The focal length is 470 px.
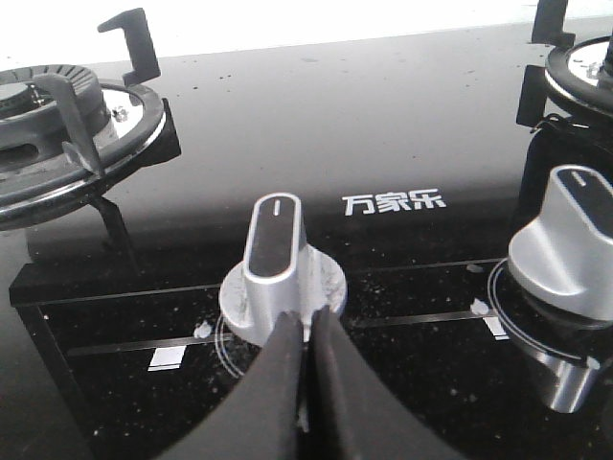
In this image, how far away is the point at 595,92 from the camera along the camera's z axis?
0.30 meters

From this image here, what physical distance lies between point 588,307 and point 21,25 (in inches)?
24.26

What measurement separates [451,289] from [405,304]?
20mm

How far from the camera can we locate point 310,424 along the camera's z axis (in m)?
0.08

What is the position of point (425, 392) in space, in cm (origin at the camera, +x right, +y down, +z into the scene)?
(3.8, 5.8, 15.1)

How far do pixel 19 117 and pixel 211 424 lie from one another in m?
0.29

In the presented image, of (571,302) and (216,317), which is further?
(216,317)

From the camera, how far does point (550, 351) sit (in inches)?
6.26

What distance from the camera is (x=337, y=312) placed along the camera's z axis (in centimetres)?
17.0

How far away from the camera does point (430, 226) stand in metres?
0.23

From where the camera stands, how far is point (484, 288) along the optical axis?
18.7 centimetres

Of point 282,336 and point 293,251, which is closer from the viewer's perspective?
point 282,336

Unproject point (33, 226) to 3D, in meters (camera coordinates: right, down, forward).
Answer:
(-0.147, 0.008, 0.255)

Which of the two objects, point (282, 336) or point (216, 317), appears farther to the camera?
point (216, 317)

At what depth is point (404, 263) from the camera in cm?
20.4

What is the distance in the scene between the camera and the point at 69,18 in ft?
1.77

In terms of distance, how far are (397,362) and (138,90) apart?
0.32 meters

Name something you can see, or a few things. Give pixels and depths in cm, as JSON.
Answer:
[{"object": "empty burner", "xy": [57, 126], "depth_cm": 29.3}, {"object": "silver stove knob", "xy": [279, 264], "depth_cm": 13.9}]
